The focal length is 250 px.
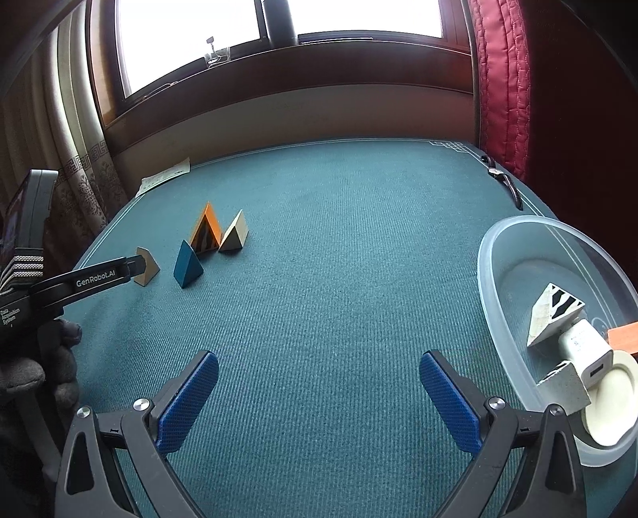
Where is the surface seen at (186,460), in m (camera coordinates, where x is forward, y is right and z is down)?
(0.102, -0.082, 0.109)

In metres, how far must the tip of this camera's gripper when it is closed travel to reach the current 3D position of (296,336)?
0.034

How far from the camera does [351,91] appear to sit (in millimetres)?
423

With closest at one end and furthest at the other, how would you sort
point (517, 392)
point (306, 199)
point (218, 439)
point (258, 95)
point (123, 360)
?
point (517, 392)
point (218, 439)
point (123, 360)
point (306, 199)
point (258, 95)

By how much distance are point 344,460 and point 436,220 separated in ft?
0.739

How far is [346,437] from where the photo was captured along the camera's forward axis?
0.111 metres

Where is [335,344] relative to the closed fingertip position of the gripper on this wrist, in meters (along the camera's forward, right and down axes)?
(0.022, 0.008, 0.004)

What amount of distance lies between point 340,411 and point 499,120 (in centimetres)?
52.5

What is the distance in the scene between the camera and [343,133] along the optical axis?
489mm

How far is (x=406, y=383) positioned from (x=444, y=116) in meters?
0.593

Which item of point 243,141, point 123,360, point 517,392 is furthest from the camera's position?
point 243,141

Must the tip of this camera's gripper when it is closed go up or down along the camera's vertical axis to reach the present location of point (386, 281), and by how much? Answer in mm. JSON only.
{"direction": "up", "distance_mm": 36}

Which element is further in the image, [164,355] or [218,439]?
[164,355]

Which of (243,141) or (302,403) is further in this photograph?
(243,141)

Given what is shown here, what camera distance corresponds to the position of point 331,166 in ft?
1.136

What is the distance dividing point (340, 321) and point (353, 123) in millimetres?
497

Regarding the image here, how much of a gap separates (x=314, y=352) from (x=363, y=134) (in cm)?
52.0

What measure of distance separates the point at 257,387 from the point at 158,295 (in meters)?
0.145

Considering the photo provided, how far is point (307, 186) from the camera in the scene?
0.305 meters

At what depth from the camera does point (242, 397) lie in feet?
0.433

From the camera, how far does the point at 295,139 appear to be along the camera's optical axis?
504mm

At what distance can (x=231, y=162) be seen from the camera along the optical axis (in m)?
0.433

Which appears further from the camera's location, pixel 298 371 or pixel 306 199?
pixel 306 199

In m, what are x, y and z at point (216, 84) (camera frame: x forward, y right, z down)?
(0.404, -0.246, -0.464)

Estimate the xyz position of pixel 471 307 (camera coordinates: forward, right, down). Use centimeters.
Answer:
(15.4, 10.9, 1.9)

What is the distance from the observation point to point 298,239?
22.9cm

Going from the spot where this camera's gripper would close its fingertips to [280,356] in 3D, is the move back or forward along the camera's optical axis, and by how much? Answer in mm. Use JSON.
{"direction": "forward", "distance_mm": 20}
